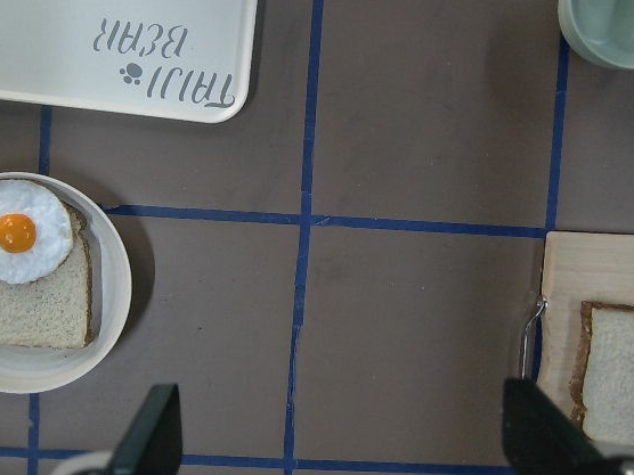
Q1. If this photo were printed across a two-page spread, which page would the fried egg at (18, 224) be on, right or left?
A1. left

Q2. Splitting the image down the middle and listing items per half, on which half's list, left or right, does the fried egg at (18, 224) appear?
A2. left

Q3. If a curtain were drawn across the photo starting from the right edge, would the plate at (14, 369) be hidden before the centre is?
A3. no

